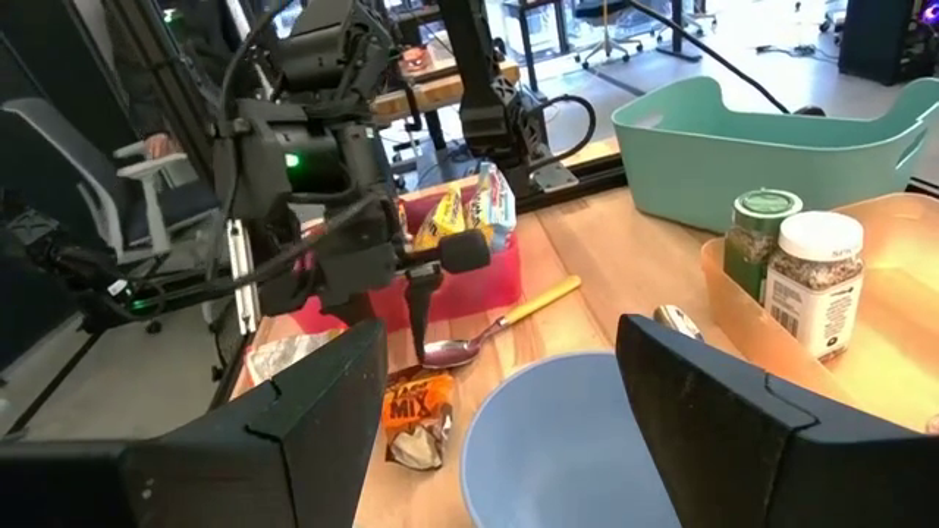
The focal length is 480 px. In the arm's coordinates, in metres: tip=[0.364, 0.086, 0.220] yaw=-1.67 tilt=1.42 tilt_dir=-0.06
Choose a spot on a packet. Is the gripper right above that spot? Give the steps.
Packet: at (411, 404)
Going straight down, the gripper lands: below the image
Gap right in the image ~ -0.117 m
Gap up in the image ~ 0.191 m
Image right, in the arm's axes = (cos(yaw), sin(yaw)) = (cos(-1.67), sin(-1.67)) = (-0.099, -0.995)
Image up, in the arm's axes = (-sin(yaw), cos(yaw)) = (0.995, -0.099)
Move = gap right * image right + gap up * image up = -0.117 * (-0.099, -0.995) + 0.191 * (0.995, -0.099) = (0.202, 0.098) m
New position = tip + move = (0.364, 0.086) + (0.202, 0.098) = (0.566, 0.184) m
Length of the move = sqrt(0.202**2 + 0.098**2) = 0.225 m
Lined up (within 0.02 m)? 0.225 >= 0.02, so no
